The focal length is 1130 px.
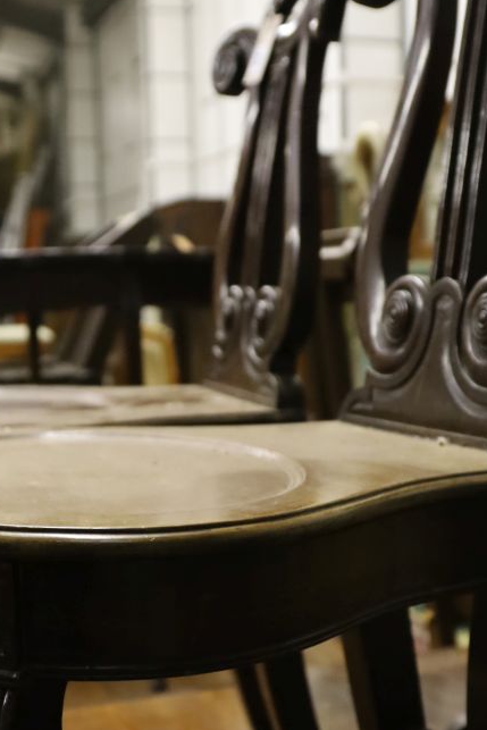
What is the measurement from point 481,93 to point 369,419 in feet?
1.06

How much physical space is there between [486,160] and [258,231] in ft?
1.60

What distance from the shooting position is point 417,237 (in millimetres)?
4257

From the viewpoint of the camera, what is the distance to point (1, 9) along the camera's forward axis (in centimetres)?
1161

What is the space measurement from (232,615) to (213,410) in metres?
0.68

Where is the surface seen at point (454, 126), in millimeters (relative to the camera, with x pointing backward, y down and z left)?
(-1089, -224, -200)

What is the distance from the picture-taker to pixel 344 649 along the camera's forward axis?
1.11 meters

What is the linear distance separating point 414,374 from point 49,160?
11.8 m

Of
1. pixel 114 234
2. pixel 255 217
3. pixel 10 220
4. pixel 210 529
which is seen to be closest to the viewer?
pixel 210 529

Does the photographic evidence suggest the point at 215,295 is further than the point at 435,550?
Yes

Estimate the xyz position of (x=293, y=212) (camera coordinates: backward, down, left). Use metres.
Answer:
(-1.34, -0.18, -0.06)

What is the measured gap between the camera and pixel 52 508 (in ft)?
2.32

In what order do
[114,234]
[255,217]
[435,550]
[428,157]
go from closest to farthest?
1. [435,550]
2. [428,157]
3. [255,217]
4. [114,234]

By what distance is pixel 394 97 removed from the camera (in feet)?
16.7

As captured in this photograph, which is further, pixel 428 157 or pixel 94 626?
pixel 428 157

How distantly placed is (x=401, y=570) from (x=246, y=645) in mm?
161

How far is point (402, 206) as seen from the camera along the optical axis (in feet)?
3.88

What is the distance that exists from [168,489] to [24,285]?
1275mm

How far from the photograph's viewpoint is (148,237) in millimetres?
3640

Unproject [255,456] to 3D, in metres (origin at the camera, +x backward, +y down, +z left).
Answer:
(-0.91, 0.08, -0.01)

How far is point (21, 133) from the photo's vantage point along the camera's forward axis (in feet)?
45.5

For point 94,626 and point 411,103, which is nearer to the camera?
point 94,626

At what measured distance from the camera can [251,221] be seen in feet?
4.97
